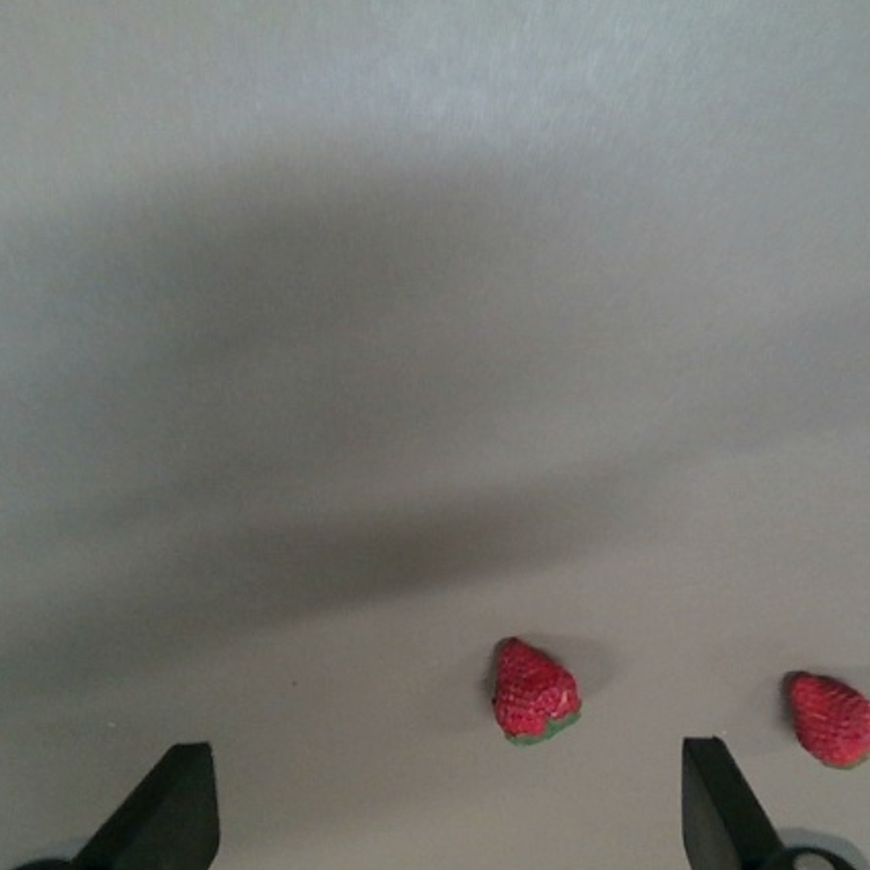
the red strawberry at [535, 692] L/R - Right.
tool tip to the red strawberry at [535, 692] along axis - 114 mm.
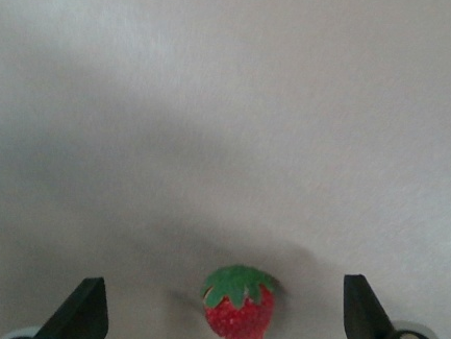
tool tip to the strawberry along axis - 6 mm.
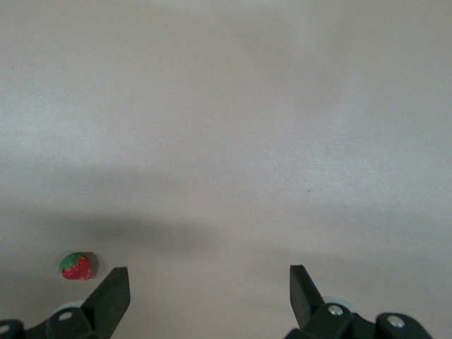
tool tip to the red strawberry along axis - 144 mm.
